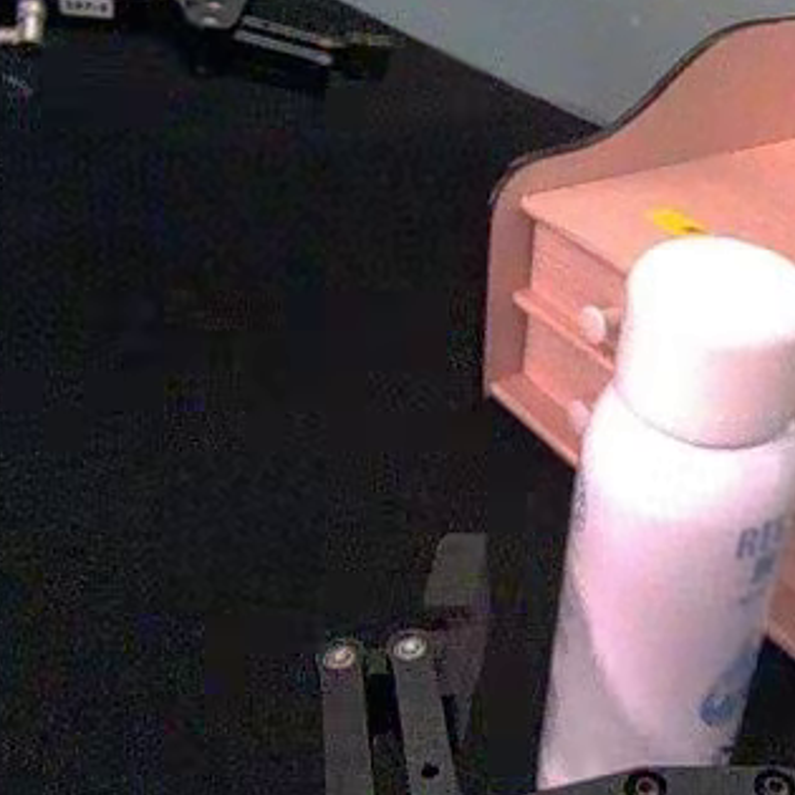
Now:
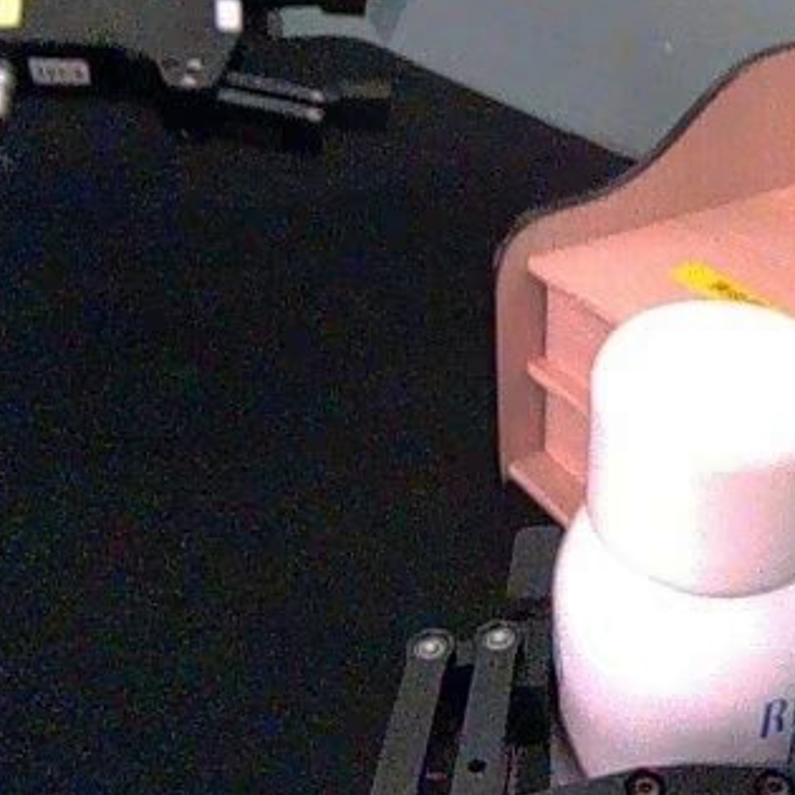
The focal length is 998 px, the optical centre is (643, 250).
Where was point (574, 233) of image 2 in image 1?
[562, 177]
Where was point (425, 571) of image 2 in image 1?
[419, 470]
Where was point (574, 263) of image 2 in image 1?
[561, 204]
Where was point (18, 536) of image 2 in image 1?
[43, 430]
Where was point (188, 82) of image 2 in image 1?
[209, 21]
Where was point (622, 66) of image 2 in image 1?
[587, 37]
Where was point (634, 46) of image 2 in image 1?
[600, 18]
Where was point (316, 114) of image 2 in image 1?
[326, 58]
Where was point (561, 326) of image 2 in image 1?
[546, 259]
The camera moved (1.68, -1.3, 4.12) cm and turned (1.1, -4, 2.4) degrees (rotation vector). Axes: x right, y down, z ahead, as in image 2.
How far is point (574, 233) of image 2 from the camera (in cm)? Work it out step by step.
Match in image 1: (562, 177)
Lens distortion: small
With the camera's turn undone = (562, 177) rotated by (-1.1, 4, -2.4) degrees = (629, 198)
Shift in x = 629 − 574 = 55 px
Pixels from centre = 629 − 643 = -14 px
Depth = (focal length × move right − pixels from centre × move ahead) ÷ shift = (998 × 1.68 − (-14) × 4.12) ÷ 55 = (1676.64 − (-57.68)) ÷ 55 = 1734.32 ÷ 55 = 31.5 cm
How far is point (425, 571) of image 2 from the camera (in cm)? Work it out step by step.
Match in image 1: (419, 470)
Lens distortion: small
With the camera's turn undone = (419, 470) rotated by (-1.1, 4, -2.4) degrees = (500, 495)
Shift in y = 495 − 571 = -76 px
Pixels from centre = 495 − 250 = 245 px
Depth = (focal length × move down − pixels from centre × move ahead) ÷ shift = (998 × (-1.3) − 245 × 4.12) ÷ (-76) = (-1297.4 − 1009.4) ÷ (-76) = -2306.8 ÷ (-76) = 30.4 cm
